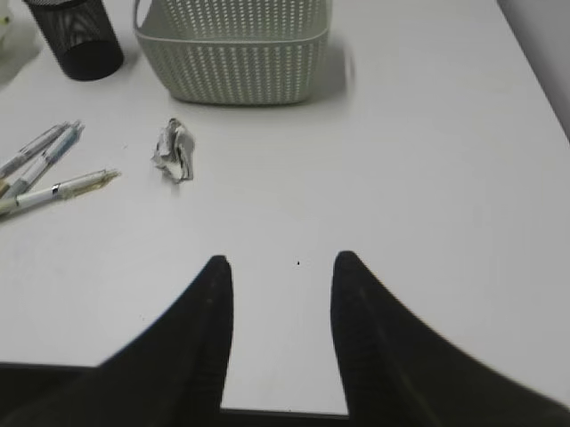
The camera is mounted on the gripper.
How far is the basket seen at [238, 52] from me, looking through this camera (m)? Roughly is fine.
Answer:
Close to 0.43 meters.
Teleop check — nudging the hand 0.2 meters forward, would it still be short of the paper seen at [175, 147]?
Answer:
yes
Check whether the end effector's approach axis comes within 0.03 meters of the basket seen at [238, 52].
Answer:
no
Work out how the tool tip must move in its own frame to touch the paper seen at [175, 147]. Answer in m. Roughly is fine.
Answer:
You'd move 0.10 meters to the left, 0.06 meters down and 0.32 meters forward.
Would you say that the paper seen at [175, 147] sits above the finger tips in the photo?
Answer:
Yes.
